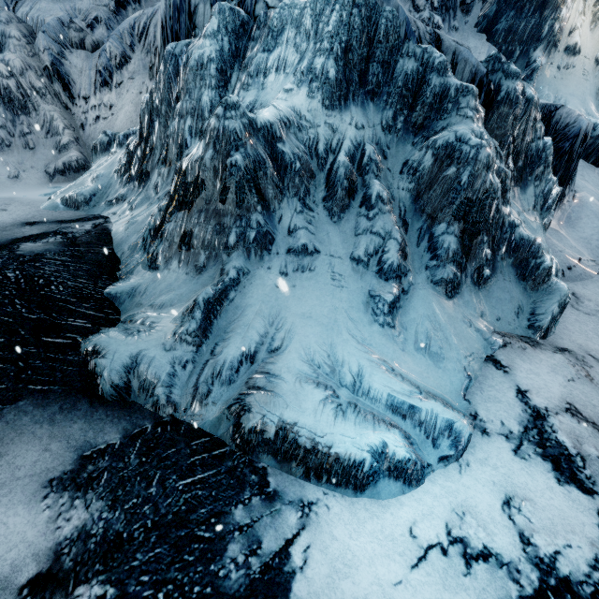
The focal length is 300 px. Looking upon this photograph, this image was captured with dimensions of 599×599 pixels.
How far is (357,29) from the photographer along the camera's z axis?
5895 millimetres

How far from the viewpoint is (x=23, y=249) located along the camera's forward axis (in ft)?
19.0

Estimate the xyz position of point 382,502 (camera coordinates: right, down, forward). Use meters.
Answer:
(1.04, 2.55, 3.76)

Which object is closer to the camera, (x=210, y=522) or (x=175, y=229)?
(x=210, y=522)

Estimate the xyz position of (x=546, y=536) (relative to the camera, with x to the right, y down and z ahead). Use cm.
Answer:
(292, 281, 355)

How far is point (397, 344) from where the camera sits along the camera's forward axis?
506 centimetres

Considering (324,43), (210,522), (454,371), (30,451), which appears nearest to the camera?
(210,522)

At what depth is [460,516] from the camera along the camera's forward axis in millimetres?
3691

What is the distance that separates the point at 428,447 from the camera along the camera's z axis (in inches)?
165

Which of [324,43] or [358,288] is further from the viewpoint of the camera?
[324,43]

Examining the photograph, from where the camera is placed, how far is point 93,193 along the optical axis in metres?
8.32

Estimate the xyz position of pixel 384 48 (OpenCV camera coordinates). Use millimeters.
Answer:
(1742, -5169, 6160)

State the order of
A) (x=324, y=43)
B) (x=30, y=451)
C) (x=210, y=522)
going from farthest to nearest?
1. (x=324, y=43)
2. (x=30, y=451)
3. (x=210, y=522)

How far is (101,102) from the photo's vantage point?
993 centimetres

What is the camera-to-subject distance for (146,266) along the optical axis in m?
5.78

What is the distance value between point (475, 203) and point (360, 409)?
14.7ft

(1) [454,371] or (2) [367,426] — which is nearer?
(2) [367,426]

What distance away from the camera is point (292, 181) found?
18.1ft

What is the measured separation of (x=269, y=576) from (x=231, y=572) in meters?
0.39

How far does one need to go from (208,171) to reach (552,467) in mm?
6762

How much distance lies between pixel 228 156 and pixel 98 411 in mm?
4250

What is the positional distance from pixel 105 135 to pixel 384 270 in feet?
32.8

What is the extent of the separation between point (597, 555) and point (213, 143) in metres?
7.51
